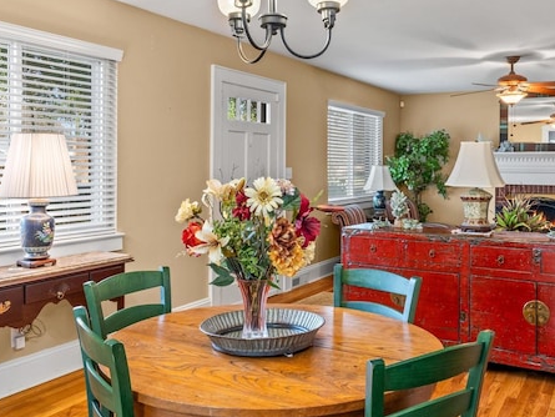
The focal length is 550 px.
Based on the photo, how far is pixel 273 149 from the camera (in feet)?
17.6

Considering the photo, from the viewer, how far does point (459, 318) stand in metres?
3.43

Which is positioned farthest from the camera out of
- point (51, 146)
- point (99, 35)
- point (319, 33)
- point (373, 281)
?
point (319, 33)

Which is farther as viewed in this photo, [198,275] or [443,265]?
[198,275]

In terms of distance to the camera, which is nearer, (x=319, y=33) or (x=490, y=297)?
(x=490, y=297)

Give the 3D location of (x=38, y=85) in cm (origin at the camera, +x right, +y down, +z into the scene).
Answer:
(-144, -74, 338)

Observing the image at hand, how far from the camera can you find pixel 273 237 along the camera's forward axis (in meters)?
1.57

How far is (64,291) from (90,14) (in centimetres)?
178

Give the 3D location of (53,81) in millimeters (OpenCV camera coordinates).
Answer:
(-1384, -788, 3464)

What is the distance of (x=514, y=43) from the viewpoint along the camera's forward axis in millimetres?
4675

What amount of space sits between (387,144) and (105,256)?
5347 millimetres

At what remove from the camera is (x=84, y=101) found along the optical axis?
3.65m

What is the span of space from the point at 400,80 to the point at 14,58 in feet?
15.7

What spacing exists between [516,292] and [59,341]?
9.30 ft

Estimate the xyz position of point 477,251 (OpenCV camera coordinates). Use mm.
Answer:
(1244, 269, 3339)

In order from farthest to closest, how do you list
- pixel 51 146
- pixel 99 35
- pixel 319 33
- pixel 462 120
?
1. pixel 462 120
2. pixel 319 33
3. pixel 99 35
4. pixel 51 146

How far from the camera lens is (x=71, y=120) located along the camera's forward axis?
358 centimetres

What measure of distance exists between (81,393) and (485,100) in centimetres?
645

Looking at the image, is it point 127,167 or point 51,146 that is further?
point 127,167

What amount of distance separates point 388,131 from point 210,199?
653 centimetres

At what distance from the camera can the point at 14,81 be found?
3240 millimetres

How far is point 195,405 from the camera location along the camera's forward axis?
134 centimetres

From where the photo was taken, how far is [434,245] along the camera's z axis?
11.4 feet
